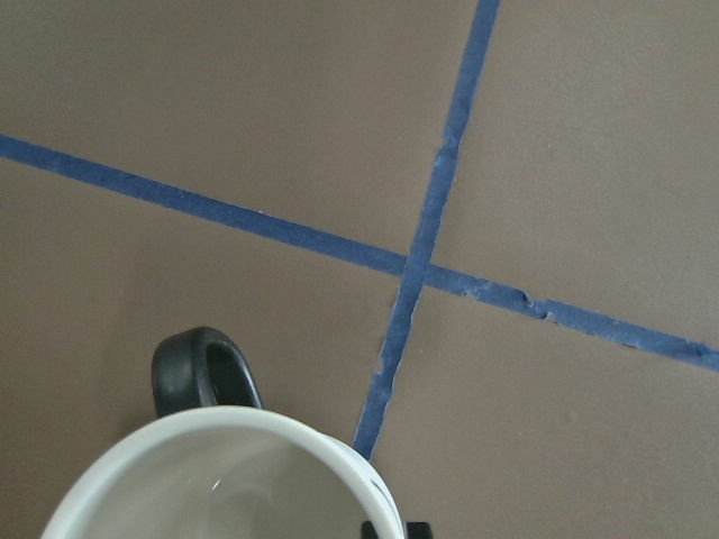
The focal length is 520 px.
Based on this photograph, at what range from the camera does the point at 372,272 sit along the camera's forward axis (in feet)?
0.744

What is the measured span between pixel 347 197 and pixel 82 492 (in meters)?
0.149

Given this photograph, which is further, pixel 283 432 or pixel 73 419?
pixel 73 419

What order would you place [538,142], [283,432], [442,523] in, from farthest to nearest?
[538,142], [442,523], [283,432]

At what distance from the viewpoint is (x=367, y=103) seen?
0.237m

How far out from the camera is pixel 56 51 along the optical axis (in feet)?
0.784

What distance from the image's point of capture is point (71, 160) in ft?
0.762

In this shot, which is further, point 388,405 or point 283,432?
point 388,405

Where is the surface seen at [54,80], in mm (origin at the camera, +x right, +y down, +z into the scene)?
(-139, -88, 237)

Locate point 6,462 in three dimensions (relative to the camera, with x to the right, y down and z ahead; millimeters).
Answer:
(-147, 79, 215)

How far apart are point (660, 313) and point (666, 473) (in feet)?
0.218

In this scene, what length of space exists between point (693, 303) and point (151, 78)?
261mm

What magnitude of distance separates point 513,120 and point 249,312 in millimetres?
146

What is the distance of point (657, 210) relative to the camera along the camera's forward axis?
0.758 feet

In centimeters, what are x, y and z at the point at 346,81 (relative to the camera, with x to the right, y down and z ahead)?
(-0.6, -8.7, 23.9)

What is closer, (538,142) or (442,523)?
(442,523)

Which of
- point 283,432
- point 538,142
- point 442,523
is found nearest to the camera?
point 283,432

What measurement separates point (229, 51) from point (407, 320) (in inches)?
5.81

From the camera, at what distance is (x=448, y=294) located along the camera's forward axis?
0.226 metres

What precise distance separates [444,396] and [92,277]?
16.0 centimetres

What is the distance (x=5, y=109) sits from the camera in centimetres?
23.5

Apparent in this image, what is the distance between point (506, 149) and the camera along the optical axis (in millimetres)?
234

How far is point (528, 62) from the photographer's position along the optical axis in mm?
240
